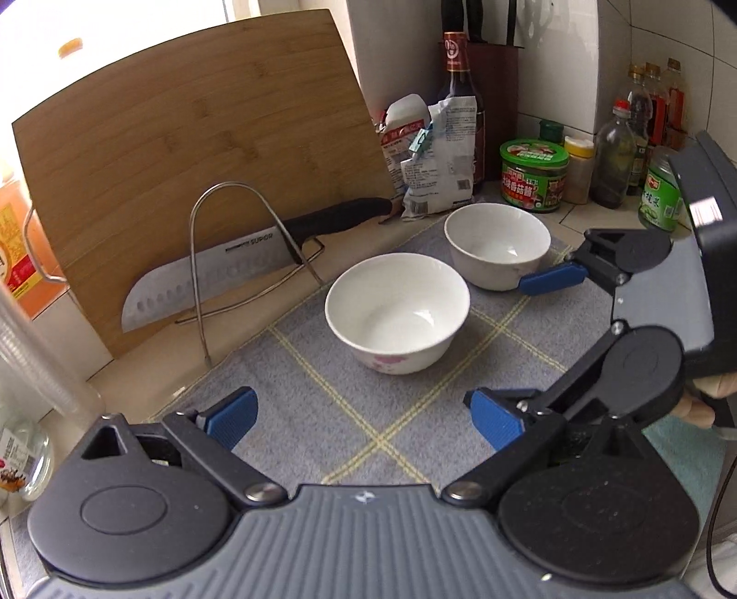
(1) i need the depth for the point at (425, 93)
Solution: About 453 millimetres.
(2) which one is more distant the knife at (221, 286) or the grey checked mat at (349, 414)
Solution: The knife.
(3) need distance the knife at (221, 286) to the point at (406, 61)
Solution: About 415 millimetres.
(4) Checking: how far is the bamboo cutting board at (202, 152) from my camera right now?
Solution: About 262 millimetres.
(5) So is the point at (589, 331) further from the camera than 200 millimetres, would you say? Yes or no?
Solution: Yes.
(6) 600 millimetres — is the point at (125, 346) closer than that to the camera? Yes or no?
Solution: Yes.
